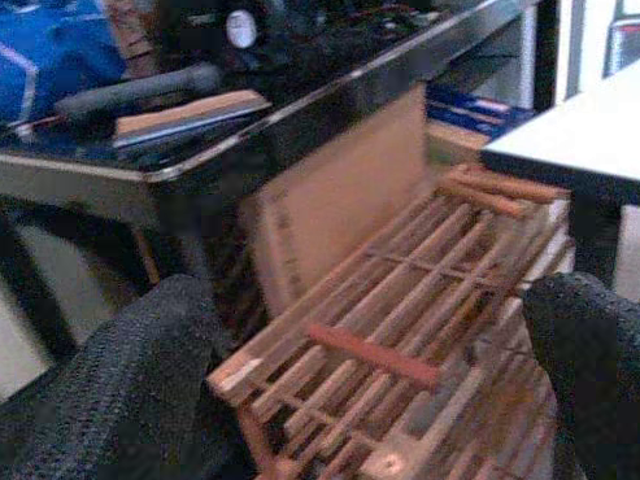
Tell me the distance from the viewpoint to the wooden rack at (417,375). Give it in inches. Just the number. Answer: 19.6
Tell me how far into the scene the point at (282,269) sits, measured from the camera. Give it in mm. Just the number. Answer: 670
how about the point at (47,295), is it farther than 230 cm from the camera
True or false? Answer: False.
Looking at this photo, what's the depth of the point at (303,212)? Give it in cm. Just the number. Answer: 67.9
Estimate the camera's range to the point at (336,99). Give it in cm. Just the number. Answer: 65.5
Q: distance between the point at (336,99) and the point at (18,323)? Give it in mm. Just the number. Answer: 803
